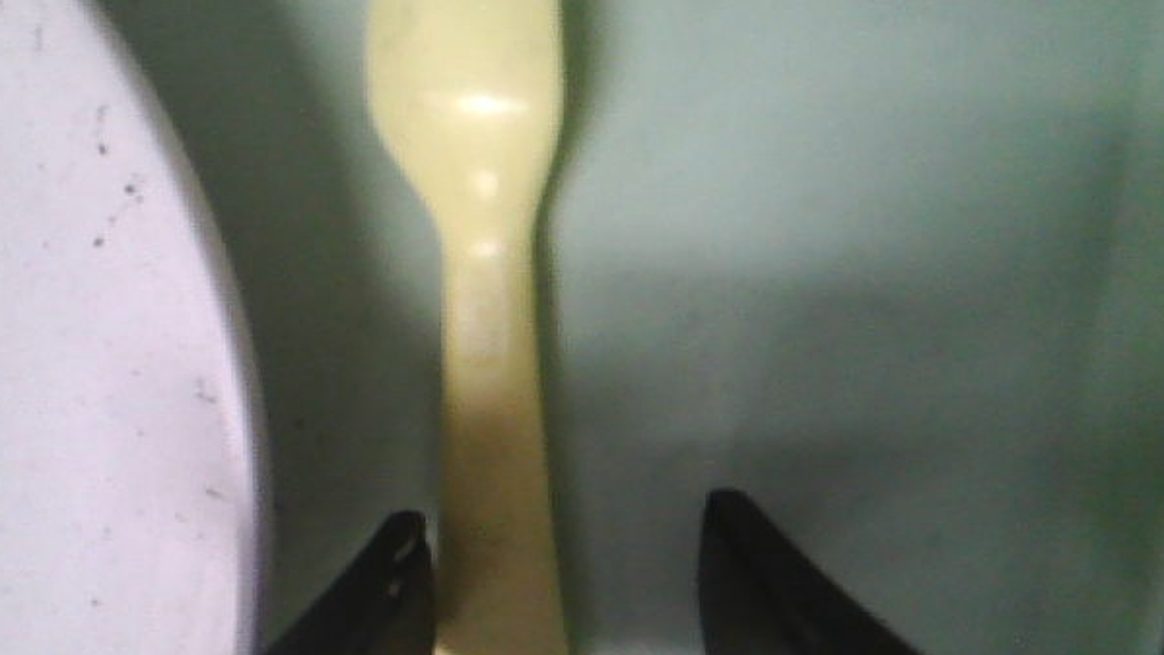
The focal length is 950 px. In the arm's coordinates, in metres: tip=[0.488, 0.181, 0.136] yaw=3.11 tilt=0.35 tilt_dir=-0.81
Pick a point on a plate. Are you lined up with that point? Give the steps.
Plate: pixel (103, 473)
Spot straight below the gripper: (600, 546)
Error right in the picture ≈ -0.067 m
Error up in the picture ≈ 0.010 m
Picture right, in the arm's axes = (cos(yaw), sin(yaw)) = (cos(3.11), sin(3.11)) = (-1.000, 0.032)
Picture up, in the arm's axes = (-sin(yaw), cos(yaw)) = (-0.032, -1.000)
Move = error right * picture right + error up * picture up = -0.067 * (-1.000, 0.032) + 0.010 * (-0.032, -1.000) = (0.067, -0.012) m
Goal = tip + move = (0.488, 0.181) + (0.067, -0.012) = (0.555, 0.169) m
Length of the move = sqrt(0.067^2 + (-0.012)^2) = 0.068 m
Lined up (within 0.02 m)? 0.068 >= 0.02, so no
